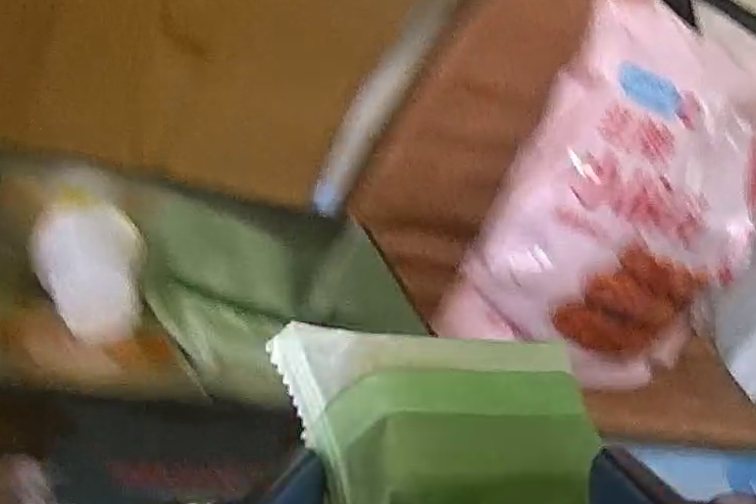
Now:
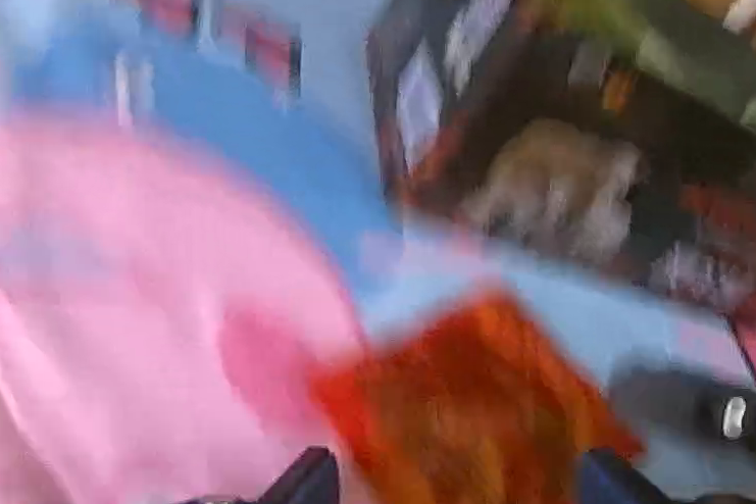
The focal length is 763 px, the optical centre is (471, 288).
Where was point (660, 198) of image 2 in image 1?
[96, 489]
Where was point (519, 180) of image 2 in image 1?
out of view
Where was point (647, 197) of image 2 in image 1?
[80, 492]
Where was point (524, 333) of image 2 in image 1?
out of view
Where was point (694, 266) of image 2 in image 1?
out of view
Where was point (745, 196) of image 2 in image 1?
[202, 459]
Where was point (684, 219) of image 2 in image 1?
[144, 498]
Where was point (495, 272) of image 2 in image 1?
out of view
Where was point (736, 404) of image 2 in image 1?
out of view
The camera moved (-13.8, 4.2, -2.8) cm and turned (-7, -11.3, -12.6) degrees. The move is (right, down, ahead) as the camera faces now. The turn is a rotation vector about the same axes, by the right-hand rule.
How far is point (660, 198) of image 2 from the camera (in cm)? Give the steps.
Match in image 1: (96, 489)
Lens distortion: too large to triangulate
Depth by eye ≈ 24.7 cm
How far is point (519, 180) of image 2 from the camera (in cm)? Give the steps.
Match in image 1: out of view, so can't triangulate
Depth by eye ≈ 23.2 cm
